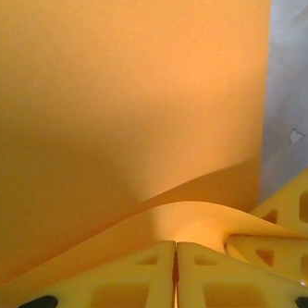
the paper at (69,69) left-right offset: left 2.2 cm
